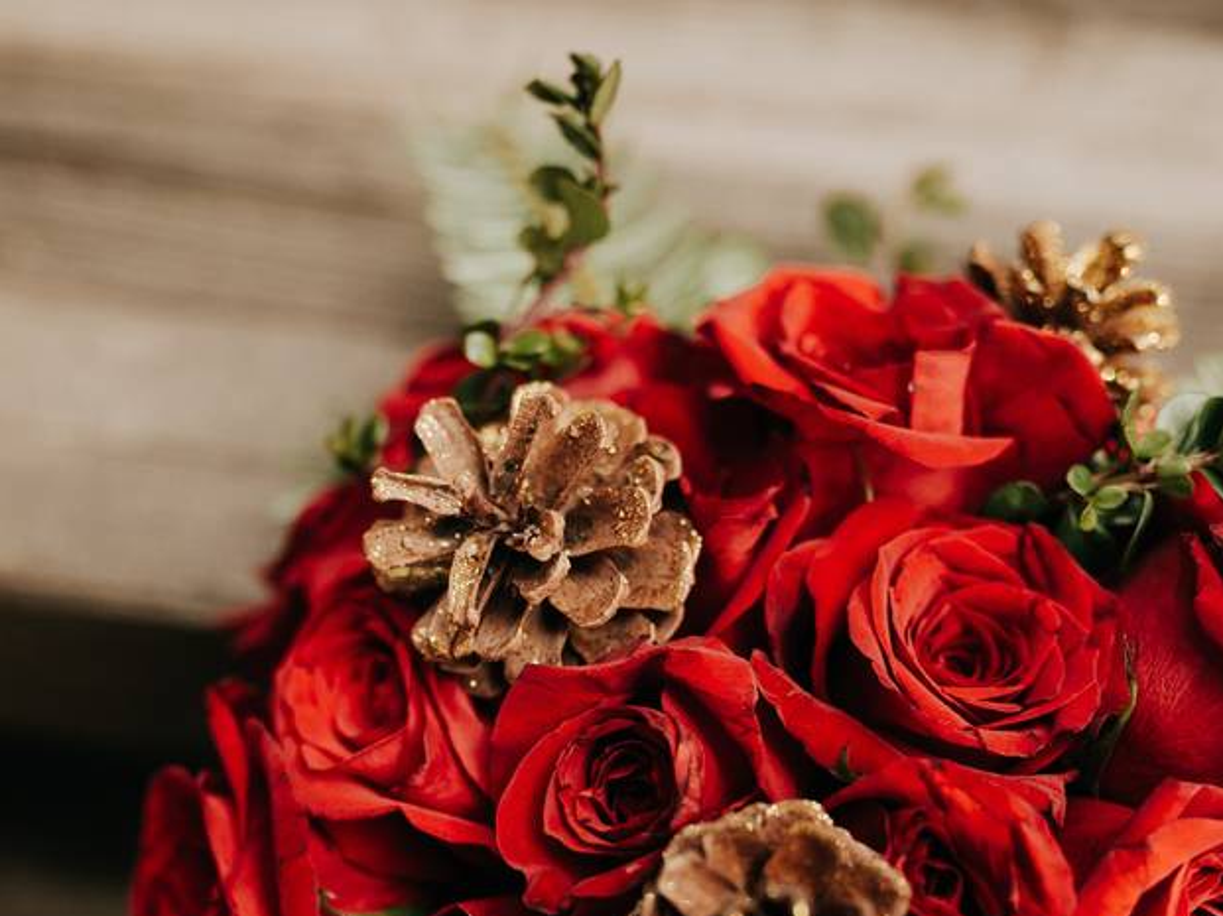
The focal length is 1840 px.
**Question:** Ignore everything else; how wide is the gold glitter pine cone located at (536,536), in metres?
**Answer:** 0.048 metres.

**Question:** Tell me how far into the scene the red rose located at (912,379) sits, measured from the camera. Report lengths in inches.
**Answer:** 10.6 inches.

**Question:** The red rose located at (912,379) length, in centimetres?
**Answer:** 6.2 centimetres.

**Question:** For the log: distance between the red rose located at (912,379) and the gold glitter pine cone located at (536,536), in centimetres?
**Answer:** 6.0 centimetres.

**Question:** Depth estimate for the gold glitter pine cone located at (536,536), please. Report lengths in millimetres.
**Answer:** 266 millimetres.

